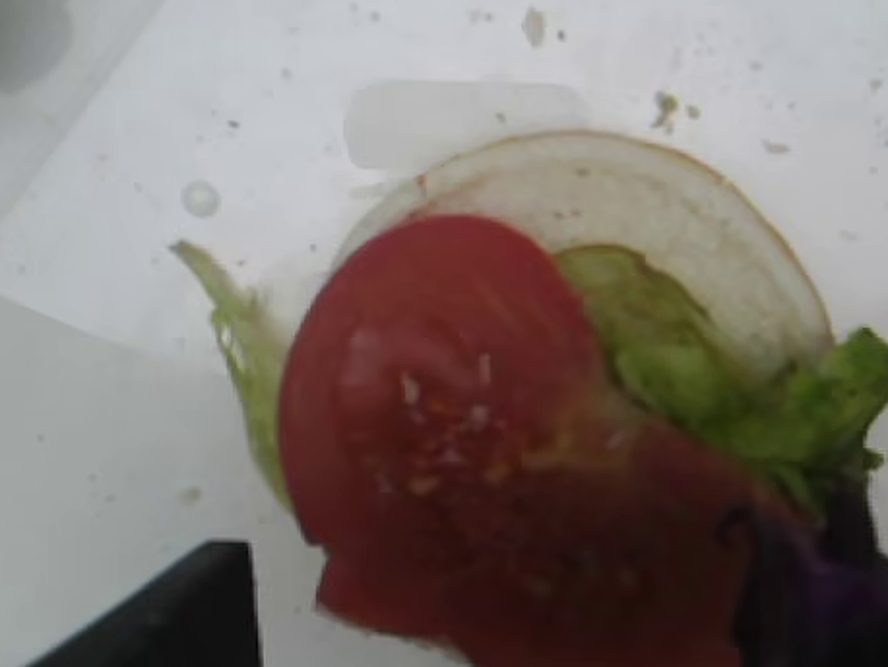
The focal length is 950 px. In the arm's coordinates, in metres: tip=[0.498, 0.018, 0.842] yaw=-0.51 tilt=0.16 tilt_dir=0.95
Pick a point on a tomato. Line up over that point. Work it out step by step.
Tomato: pixel (503, 512)
Spot straight below the gripper: (527, 548)
Gap right in the image ~ -0.003 m
Gap up in the image ~ 0.006 m
Image right, in the arm's axes = (cos(yaw), sin(yaw)) = (cos(-0.51), sin(-0.51)) = (0.873, -0.488)
Image up, in the arm's axes = (-sin(yaw), cos(yaw)) = (0.488, 0.873)
Move = gap right * image right + gap up * image up = -0.003 * (0.873, -0.488) + 0.006 * (0.488, 0.873) = (0.000, 0.007) m
New position = tip + move = (0.498, 0.018) + (0.000, 0.007) = (0.498, 0.025) m
Length of the move = sqrt(0.000**2 + 0.007**2) = 0.007 m
Lined up before moving (within 0.02 m)? 0.007 < 0.02, so yes
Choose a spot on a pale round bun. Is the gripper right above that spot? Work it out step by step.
Pale round bun: pixel (570, 189)
Spot straight below the gripper: (527, 548)
Gap right in the image ~ 0.007 m
Gap up in the image ~ 0.052 m
Image right, in the arm's axes = (cos(yaw), sin(yaw)) = (cos(-0.51), sin(-0.51)) = (0.873, -0.488)
Image up, in the arm's axes = (-sin(yaw), cos(yaw)) = (0.488, 0.873)
Move = gap right * image right + gap up * image up = 0.007 * (0.873, -0.488) + 0.052 * (0.488, 0.873) = (0.031, 0.042) m
New position = tip + move = (0.498, 0.018) + (0.031, 0.042) = (0.529, 0.060) m
Length of the move = sqrt(0.031**2 + 0.042**2) = 0.052 m
Lined up (within 0.02 m)? 0.052 >= 0.02, so no
